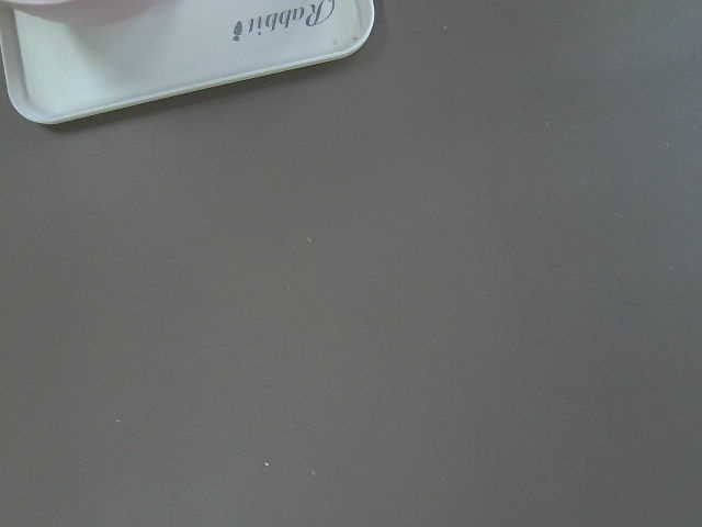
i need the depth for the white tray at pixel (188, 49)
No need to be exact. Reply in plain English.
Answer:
Roughly 16 inches.
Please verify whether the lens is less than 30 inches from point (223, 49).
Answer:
Yep.
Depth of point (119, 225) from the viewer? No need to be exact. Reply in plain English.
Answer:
17 inches from the camera.
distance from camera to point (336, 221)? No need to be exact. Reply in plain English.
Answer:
Roughly 16 inches.
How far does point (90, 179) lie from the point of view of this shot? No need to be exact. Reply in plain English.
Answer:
Estimated at 17 inches.
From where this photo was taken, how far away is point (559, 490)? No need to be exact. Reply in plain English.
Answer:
Looks like 15 inches.
